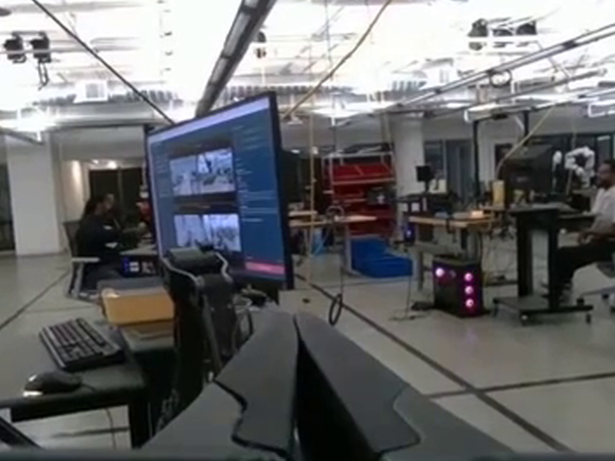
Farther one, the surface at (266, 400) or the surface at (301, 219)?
It's the surface at (301, 219).
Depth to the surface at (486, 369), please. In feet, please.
Roughly 12.8 feet.
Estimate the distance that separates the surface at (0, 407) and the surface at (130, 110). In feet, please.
15.0 feet
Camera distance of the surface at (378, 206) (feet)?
20.2 feet or so.
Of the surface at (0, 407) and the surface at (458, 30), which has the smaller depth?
The surface at (0, 407) is the nearer one.
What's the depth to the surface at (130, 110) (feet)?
The camera is 17.4 feet from the surface at (130, 110).
